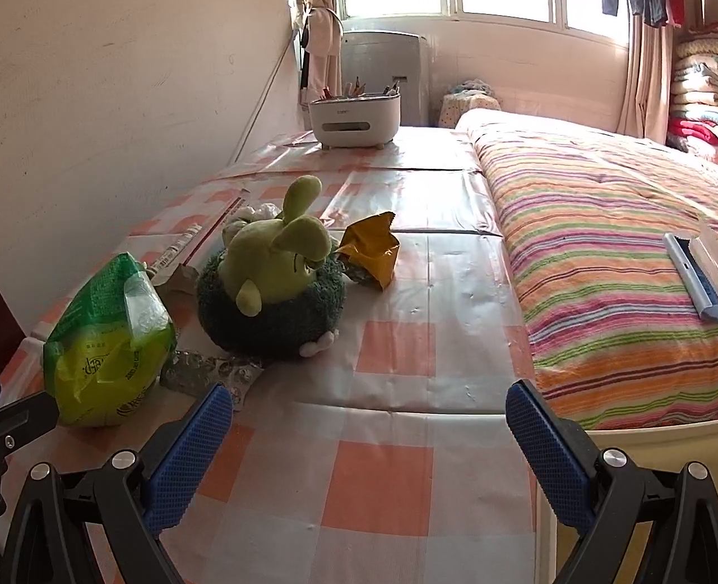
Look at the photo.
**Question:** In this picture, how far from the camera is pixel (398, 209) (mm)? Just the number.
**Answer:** 455

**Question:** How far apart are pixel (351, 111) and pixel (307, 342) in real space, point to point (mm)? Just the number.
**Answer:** 616

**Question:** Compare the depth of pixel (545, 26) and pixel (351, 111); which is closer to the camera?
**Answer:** pixel (351, 111)

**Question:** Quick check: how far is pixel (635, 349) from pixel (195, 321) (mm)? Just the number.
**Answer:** 395

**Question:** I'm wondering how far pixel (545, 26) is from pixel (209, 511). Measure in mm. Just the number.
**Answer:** 2931

